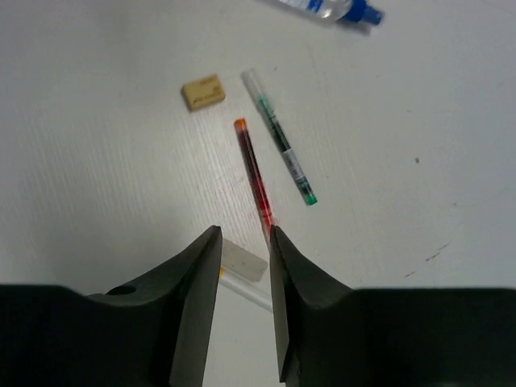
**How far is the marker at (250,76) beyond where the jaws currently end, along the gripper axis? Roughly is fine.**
~20 cm

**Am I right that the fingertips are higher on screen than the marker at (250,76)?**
no

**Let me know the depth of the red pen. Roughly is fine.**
~29 cm

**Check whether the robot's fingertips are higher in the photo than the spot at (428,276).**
yes

